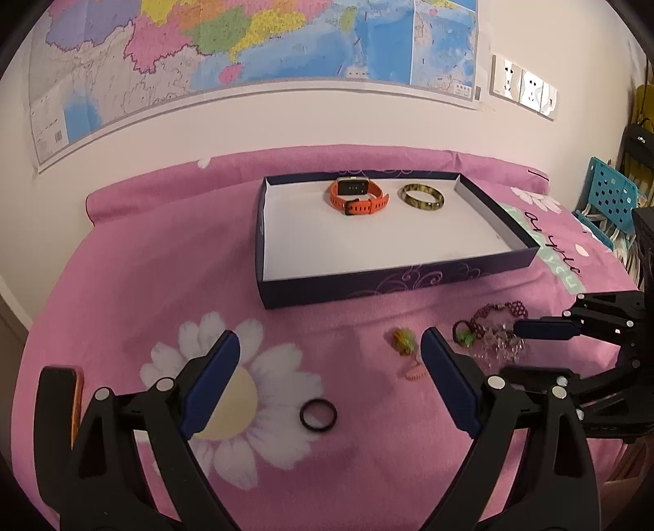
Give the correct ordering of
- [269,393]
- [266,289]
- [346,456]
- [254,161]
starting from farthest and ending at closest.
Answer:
[254,161] → [266,289] → [269,393] → [346,456]

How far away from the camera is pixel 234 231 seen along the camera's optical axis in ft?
0.85

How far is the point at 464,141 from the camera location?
39.0 centimetres

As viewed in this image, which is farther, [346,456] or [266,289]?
[266,289]

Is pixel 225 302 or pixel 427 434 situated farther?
pixel 225 302

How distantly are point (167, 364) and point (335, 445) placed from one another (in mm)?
129

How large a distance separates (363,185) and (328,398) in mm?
258

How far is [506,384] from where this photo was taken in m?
0.06

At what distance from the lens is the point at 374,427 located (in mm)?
124

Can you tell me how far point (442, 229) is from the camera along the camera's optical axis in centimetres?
27.2

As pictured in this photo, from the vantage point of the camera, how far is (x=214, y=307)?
0.19 meters

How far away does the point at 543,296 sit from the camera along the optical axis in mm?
195

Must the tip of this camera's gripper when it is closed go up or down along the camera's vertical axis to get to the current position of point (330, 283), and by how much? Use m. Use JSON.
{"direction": "up", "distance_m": 0.020}

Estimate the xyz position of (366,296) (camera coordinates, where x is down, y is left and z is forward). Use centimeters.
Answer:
(2.7, -2.9, 19.9)

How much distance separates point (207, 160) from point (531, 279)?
47.1cm

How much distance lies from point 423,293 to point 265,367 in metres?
0.14

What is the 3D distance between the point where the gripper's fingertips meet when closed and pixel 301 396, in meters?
0.05

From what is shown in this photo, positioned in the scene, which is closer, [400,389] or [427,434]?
[427,434]

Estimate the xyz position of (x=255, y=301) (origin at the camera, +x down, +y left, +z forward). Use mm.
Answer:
(30, 59, 194)

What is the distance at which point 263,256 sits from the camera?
0.21 metres

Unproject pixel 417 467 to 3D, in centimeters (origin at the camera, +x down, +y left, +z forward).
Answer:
(11.8, -5.1, 10.2)

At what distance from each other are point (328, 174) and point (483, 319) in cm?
24.8

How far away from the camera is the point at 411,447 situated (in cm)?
11.3

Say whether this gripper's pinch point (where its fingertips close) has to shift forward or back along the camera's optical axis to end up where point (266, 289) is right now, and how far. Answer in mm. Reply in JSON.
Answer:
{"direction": "forward", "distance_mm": 42}

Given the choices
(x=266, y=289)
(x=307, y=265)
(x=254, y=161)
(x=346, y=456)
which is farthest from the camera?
(x=254, y=161)

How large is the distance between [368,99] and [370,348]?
35.4 cm

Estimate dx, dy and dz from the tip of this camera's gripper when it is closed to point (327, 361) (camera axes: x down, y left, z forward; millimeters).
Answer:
(30, 1, 28)
